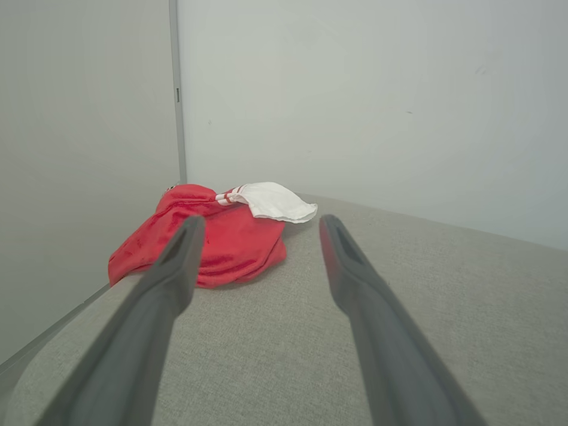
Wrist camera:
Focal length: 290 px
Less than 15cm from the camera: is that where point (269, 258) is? No.
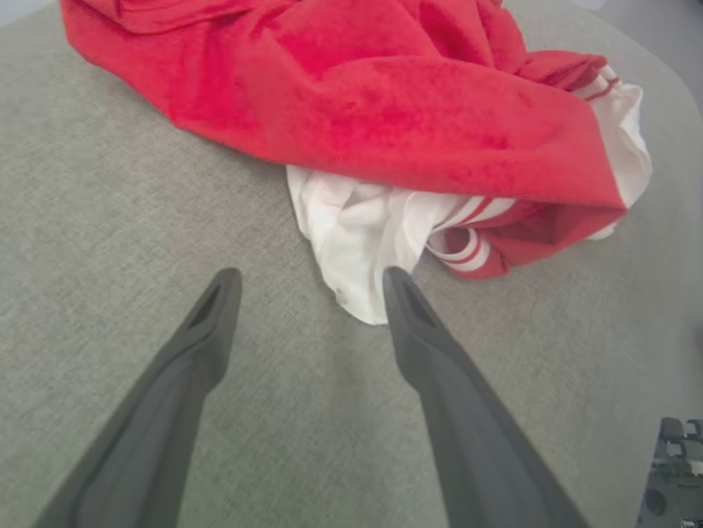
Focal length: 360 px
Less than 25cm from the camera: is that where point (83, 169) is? Yes.
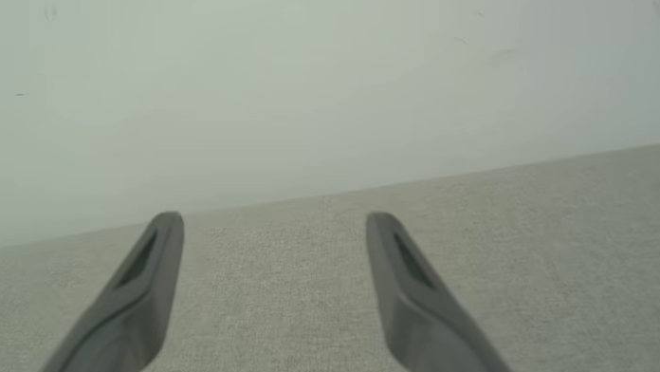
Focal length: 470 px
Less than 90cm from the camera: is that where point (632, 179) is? Yes.
